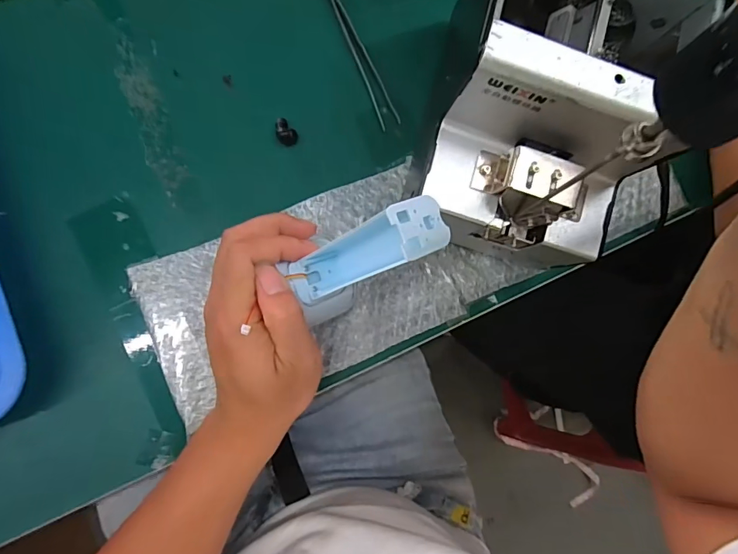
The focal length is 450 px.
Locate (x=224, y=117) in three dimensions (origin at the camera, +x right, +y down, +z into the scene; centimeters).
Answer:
(-10.7, -11.9, 33.8)

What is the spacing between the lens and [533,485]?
3.448ft

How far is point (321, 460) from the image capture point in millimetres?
474

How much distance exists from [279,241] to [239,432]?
0.117 m

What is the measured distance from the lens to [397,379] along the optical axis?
49.6 centimetres

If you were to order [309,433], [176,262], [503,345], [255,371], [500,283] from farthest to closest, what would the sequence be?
[503,345], [309,433], [500,283], [176,262], [255,371]

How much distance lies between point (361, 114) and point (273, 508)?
13.95 inches

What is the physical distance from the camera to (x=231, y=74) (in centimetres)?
34.1

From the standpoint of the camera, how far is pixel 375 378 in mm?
488

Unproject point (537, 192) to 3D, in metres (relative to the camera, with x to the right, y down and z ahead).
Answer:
(0.096, -0.048, 0.254)

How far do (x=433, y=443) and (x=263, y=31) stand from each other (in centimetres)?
42.9

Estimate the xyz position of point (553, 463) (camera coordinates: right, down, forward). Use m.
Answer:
(0.442, 0.446, 1.065)

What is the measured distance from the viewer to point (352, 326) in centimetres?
32.9

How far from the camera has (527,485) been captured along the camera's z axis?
3.454ft

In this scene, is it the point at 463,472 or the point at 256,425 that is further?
the point at 463,472

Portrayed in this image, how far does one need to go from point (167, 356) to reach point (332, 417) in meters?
0.225

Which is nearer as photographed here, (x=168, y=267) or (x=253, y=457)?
(x=253, y=457)

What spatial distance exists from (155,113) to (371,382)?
322 mm

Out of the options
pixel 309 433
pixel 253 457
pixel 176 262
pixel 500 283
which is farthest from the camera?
pixel 309 433

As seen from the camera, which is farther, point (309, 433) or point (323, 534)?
point (309, 433)

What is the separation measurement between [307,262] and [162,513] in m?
0.172

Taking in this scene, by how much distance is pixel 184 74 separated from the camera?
1.103ft

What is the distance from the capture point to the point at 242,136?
341 millimetres
